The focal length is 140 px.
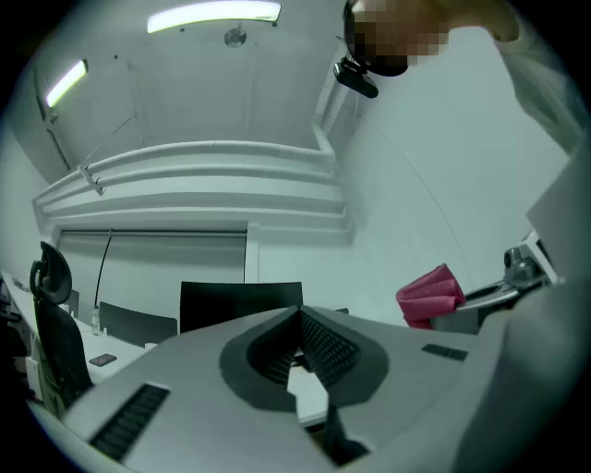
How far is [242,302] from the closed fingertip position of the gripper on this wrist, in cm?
61.2

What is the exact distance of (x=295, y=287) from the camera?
28.35 inches

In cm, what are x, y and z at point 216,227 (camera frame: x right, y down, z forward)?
(-73.6, -8.8, 119.3)

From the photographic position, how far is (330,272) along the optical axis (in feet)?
3.802

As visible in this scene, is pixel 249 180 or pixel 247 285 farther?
pixel 249 180

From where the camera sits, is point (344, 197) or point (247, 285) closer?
point (247, 285)

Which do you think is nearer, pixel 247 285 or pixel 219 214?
pixel 247 285

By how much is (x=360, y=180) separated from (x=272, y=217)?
95.0 cm

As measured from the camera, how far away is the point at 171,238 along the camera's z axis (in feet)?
3.636

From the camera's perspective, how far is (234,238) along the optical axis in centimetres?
127.1

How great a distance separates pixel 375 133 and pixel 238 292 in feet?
5.490

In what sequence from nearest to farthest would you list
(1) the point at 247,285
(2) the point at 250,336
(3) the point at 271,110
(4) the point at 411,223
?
(2) the point at 250,336
(1) the point at 247,285
(4) the point at 411,223
(3) the point at 271,110

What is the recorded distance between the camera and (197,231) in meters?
1.187

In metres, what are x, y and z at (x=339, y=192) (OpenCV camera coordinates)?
(0.470, -0.481, 1.425)

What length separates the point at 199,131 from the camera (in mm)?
1395

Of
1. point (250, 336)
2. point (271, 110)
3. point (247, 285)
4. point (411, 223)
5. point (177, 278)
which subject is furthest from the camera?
point (271, 110)

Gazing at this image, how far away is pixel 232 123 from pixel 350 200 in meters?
1.775

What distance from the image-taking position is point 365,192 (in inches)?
47.90

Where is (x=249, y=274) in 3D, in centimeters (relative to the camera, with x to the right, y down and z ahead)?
(-33.6, 27.7, 97.2)

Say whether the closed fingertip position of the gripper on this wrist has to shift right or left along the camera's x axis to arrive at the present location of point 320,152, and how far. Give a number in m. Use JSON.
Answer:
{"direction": "right", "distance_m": 0.173}

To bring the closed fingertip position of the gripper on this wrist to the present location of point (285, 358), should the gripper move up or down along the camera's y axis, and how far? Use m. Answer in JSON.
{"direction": "down", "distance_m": 0.033}

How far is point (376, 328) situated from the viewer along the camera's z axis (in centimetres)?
6.2

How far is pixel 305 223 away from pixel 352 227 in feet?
1.584

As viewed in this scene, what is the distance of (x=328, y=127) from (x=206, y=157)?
1451mm

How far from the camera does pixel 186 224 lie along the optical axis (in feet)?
3.576

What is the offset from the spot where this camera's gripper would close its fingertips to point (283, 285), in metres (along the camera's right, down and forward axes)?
(-0.069, 0.198, 0.595)

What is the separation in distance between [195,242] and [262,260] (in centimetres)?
71.7
